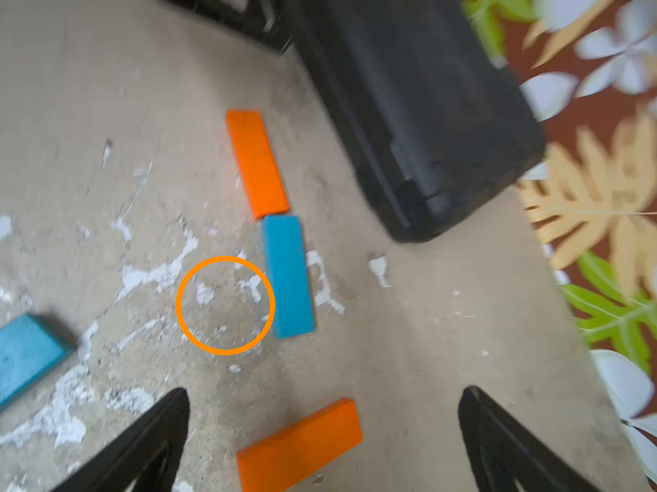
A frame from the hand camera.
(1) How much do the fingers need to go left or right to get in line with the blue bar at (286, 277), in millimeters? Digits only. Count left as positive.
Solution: 29
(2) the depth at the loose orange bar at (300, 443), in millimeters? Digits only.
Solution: 192
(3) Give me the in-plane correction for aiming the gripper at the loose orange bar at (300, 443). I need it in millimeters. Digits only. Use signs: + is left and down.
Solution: [16, 112]
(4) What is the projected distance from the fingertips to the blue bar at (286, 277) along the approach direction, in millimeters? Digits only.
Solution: 118
